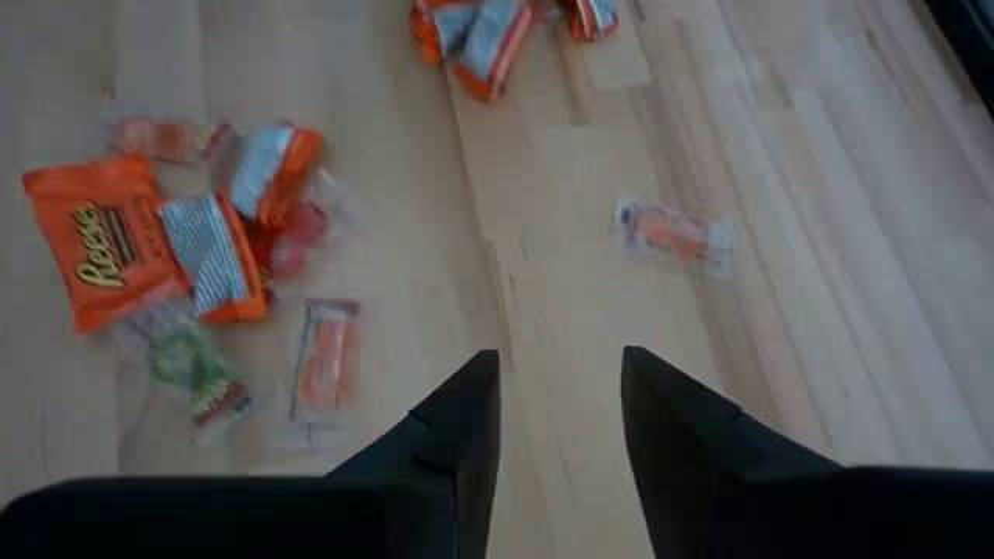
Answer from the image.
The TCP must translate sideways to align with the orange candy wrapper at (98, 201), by 21cm left.
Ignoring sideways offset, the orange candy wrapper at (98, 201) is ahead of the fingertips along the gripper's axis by 15cm.
